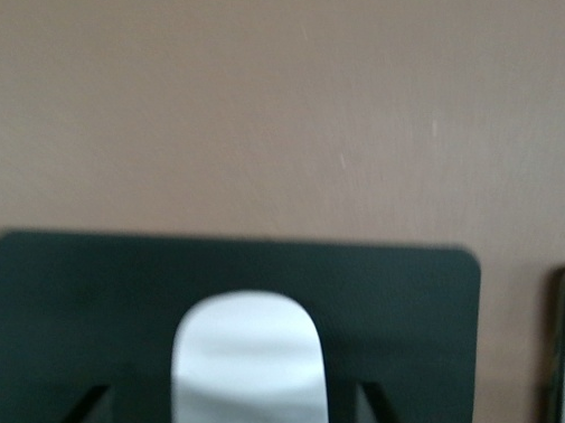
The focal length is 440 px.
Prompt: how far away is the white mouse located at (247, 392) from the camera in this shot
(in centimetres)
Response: 17.3 centimetres

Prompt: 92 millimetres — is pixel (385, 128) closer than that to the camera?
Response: No

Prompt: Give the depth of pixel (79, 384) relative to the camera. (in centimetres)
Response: 18.0 centimetres

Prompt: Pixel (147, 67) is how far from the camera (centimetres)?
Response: 17.8 centimetres

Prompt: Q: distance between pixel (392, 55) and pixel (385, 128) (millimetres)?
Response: 29 millimetres

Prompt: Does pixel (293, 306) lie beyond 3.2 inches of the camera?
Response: Yes

